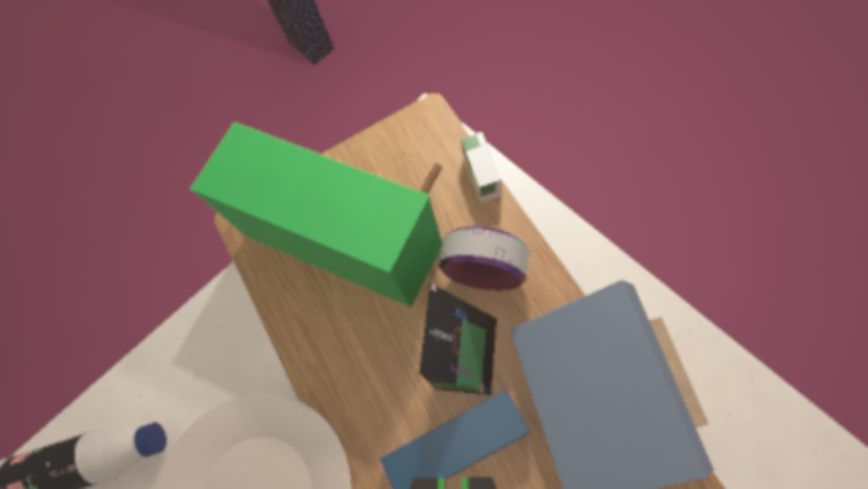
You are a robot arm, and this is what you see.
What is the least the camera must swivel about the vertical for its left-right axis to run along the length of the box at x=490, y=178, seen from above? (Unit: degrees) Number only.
73
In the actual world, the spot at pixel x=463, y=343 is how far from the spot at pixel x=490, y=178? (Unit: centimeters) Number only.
17.8
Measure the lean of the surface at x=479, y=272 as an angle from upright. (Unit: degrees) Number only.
1
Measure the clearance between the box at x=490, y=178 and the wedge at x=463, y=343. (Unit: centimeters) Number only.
12.8
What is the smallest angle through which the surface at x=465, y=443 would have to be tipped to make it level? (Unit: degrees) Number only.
0
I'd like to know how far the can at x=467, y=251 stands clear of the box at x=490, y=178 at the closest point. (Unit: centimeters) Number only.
6.4
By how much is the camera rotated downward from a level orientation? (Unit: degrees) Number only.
66
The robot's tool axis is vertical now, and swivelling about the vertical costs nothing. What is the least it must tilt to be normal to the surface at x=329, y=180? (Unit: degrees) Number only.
0
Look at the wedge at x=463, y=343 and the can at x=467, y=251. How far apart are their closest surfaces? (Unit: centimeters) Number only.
2.7
